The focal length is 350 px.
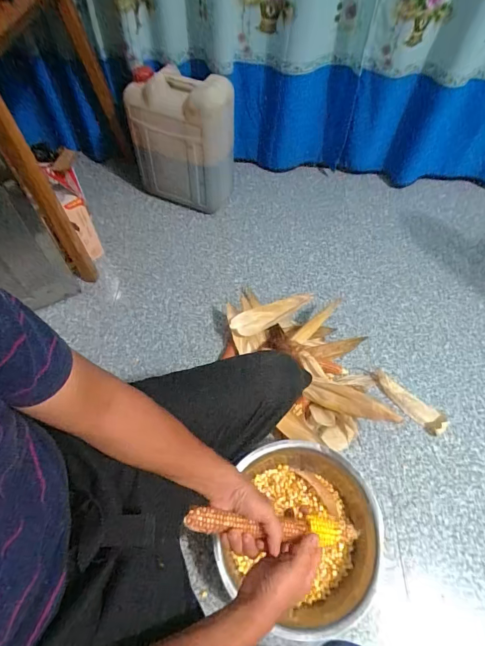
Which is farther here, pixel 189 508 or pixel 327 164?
pixel 327 164

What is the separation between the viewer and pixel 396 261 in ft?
3.991

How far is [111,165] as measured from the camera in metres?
1.317

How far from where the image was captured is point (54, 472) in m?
0.367

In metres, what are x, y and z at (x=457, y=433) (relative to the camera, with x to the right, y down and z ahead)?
(0.552, 0.284, 0.911)

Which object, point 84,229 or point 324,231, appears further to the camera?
point 324,231

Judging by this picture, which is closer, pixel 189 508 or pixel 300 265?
pixel 189 508

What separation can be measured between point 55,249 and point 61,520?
2.675ft

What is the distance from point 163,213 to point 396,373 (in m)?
0.936

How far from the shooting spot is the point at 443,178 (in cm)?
140.8

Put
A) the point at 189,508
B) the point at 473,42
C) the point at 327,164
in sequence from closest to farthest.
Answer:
the point at 189,508, the point at 473,42, the point at 327,164

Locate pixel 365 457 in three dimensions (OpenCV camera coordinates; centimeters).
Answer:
(30.3, 33.1, 87.4)

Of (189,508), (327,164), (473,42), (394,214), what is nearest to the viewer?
(189,508)

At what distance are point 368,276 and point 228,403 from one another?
0.833 m

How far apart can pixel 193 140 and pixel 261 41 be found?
357 mm

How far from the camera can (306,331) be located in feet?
3.352

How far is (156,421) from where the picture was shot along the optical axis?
0.437 meters

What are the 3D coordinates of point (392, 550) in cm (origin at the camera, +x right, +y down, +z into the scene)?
(32.7, 49.8, 77.5)

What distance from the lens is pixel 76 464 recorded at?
421mm

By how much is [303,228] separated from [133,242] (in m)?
0.598

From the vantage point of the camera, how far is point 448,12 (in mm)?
1017

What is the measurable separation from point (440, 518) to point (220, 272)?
0.884 metres

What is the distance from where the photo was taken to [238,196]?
4.352ft
